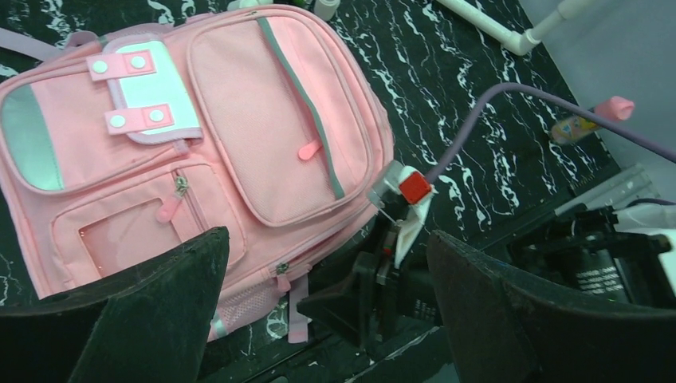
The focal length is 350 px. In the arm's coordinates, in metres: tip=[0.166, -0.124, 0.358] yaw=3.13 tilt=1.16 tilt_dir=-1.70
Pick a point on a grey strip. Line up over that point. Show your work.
Grey strip: at (264, 23)
Going straight down, the gripper lands at: (273, 266)
Gap right in the picture ≈ -0.028 m
Gap up in the picture ≈ 0.250 m
Picture right, in the arm's axes = (cos(yaw), sin(yaw)) = (cos(3.13), sin(3.13)) = (-1.000, 0.012)
Picture up, in the arm's axes = (-sin(yaw), cos(yaw)) = (-0.012, -1.000)
Move = gap right × picture right + gap up × picture up = -0.028 × (-1.000, 0.012) + 0.250 × (-0.012, -1.000) = (0.025, -0.250) m
New position = tip + move = (0.166, -0.124) + (0.025, -0.250) = (0.191, -0.374) m
Distance to move = √(0.025² + (-0.250)²) = 0.251 m
Lined up to begin with (within 0.02 m)? 0.251 ≥ 0.02, so no
